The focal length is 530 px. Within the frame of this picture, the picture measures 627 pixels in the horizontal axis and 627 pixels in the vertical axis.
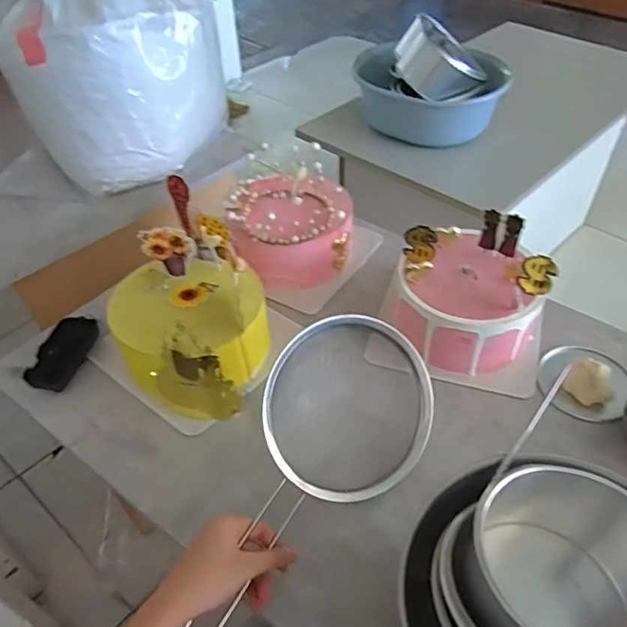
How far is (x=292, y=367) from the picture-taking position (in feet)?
1.64

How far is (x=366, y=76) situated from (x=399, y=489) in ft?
3.11

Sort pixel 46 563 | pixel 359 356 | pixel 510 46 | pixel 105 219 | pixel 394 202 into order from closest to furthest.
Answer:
pixel 359 356 < pixel 105 219 < pixel 46 563 < pixel 394 202 < pixel 510 46

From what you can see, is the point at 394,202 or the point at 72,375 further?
the point at 394,202

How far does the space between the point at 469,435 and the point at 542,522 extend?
0.17 meters

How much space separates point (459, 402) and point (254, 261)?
1.115 ft

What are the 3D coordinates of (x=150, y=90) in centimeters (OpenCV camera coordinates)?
(-25.8, -35.2, 90.9)

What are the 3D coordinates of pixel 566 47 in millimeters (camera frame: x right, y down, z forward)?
(693, -713, 1492)

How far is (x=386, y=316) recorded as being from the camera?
2.365 feet

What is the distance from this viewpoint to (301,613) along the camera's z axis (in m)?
0.45

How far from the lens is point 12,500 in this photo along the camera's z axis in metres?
1.09

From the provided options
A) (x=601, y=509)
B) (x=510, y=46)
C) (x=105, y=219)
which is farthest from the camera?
(x=510, y=46)

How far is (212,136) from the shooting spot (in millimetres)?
1085

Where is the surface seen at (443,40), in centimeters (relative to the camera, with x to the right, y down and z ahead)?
(26.2, -53.5, 110.6)

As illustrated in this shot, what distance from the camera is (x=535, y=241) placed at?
1.41 m

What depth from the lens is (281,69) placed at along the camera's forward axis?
103.28 inches

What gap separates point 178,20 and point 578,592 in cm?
95.1

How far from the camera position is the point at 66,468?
44.71 inches

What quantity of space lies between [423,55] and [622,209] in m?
1.09

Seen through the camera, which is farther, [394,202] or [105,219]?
[394,202]

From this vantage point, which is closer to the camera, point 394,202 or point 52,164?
point 52,164

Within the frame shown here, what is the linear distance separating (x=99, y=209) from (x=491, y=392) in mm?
711

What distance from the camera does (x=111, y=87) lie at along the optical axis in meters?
0.88
